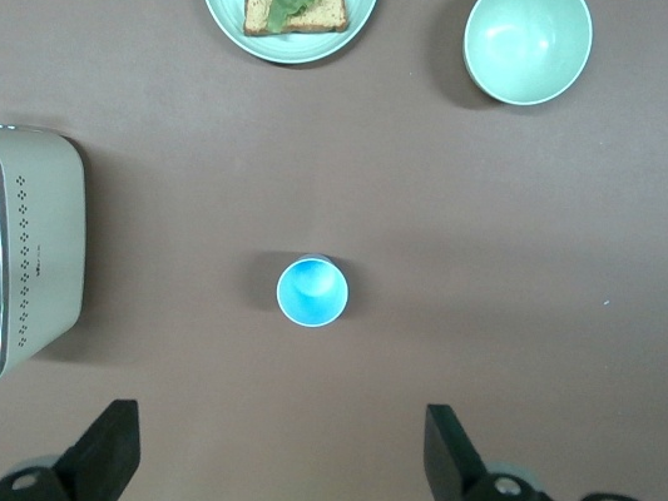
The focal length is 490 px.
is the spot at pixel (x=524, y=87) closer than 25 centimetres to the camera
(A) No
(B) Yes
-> (A) No
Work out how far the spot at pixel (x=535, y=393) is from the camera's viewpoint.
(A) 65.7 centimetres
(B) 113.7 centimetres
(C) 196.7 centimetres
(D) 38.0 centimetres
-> (A) 65.7 centimetres
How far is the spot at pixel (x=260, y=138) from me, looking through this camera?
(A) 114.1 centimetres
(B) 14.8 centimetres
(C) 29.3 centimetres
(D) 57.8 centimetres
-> (D) 57.8 centimetres
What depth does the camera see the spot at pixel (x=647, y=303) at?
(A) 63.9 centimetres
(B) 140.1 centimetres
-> (A) 63.9 centimetres
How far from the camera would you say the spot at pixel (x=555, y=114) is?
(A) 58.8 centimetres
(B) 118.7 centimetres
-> (A) 58.8 centimetres
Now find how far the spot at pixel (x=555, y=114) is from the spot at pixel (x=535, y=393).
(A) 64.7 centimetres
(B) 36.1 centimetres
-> (B) 36.1 centimetres
